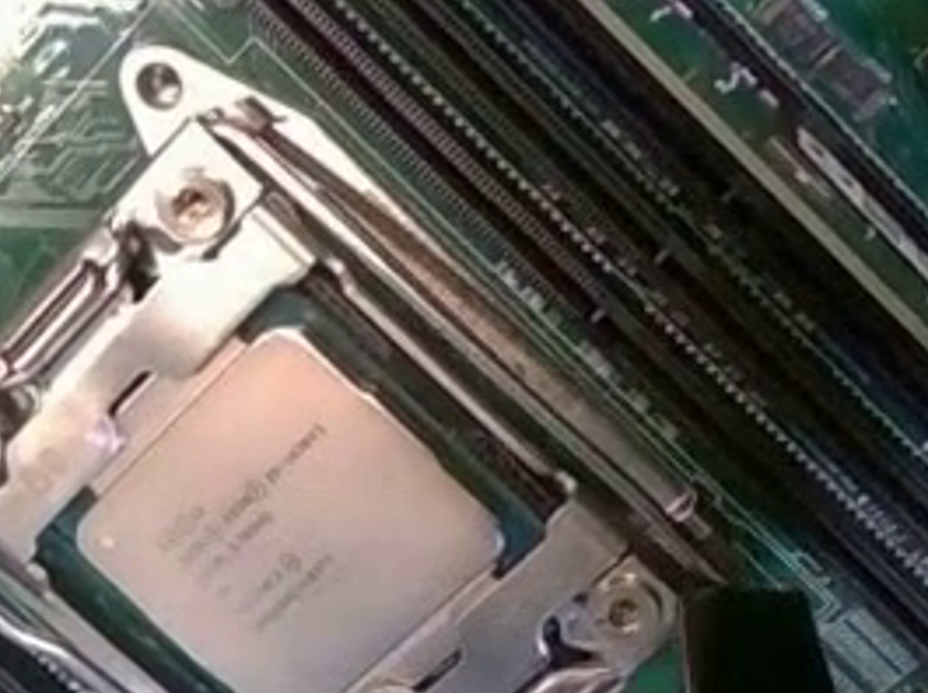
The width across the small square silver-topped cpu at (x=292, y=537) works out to 4 cm.
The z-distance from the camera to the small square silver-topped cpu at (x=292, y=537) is 16 cm.
